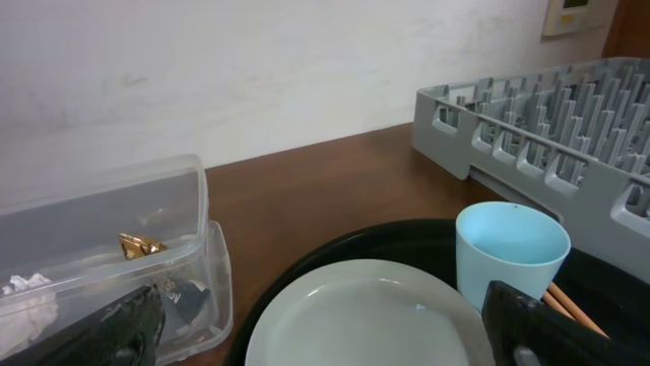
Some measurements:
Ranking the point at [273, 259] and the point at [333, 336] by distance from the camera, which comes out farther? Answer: The point at [273, 259].
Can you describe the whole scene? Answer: A brown table stands against a white wall, with a see-through container holding some crumpled items on the left and a grey slotted rack on the right. Between them, a round black tray holds a pale plate, a light blue cup and some thin brown sticks. Dark gripper parts show at the bottom edge of the view.
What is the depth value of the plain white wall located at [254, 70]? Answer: 56.9 centimetres.
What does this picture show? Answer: A brown table holds a clear plastic container, a black tray with a pale plate and a light blue cup, and a grey rack.
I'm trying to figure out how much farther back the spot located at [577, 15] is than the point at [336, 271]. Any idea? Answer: 44.8 centimetres.
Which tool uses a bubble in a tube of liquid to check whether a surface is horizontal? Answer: A spirit level
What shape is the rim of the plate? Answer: Round
